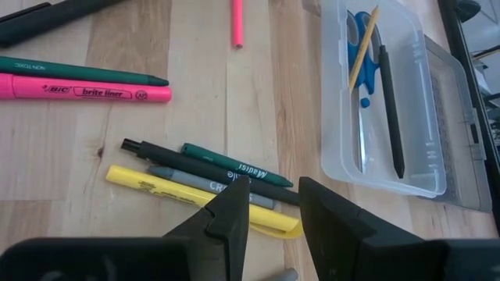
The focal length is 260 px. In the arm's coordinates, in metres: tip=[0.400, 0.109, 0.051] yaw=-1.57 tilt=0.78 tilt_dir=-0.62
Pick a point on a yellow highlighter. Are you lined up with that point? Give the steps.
Yellow highlighter: at (196, 198)
Going straight down, the gripper lands at: (215, 193)
Gap right in the image ≈ -0.015 m
Gap up in the image ≈ -0.004 m
Image right, in the arm's axes = (cos(yaw), sin(yaw)) = (cos(-1.57), sin(-1.57)) = (0.001, -1.000)
Image up, in the arm's axes = (-sin(yaw), cos(yaw)) = (1.000, 0.001)
Move = gap right × image right + gap up × image up = -0.015 × (0.001, -1.000) + (-0.004) × (1.000, 0.001) = (-0.004, 0.015) m
New position = tip + move = (0.400, 0.109) + (-0.004, 0.015) = (0.396, 0.124) m
Length of the move = √((-0.004)² + 0.015²) = 0.016 m
Lined up (within 0.02 m)? 0.016 < 0.02, so yes
